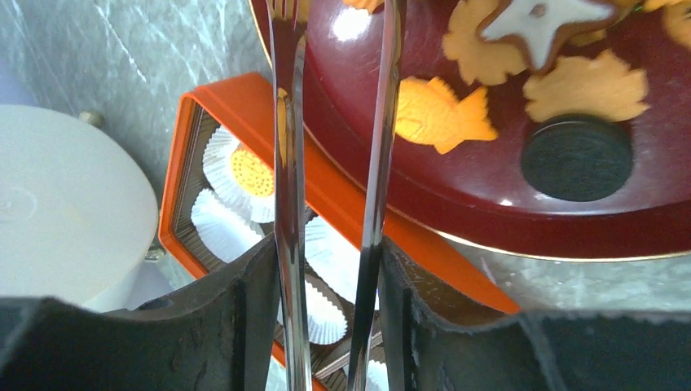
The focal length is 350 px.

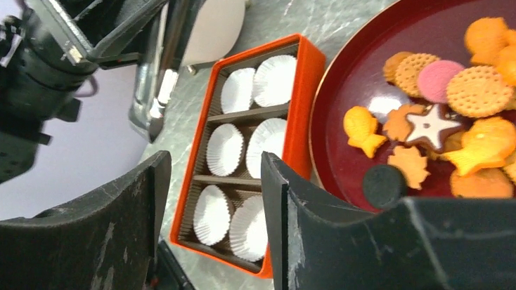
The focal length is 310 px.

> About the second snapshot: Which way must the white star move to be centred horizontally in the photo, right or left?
left
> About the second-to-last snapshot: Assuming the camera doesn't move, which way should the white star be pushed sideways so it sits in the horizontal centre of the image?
left
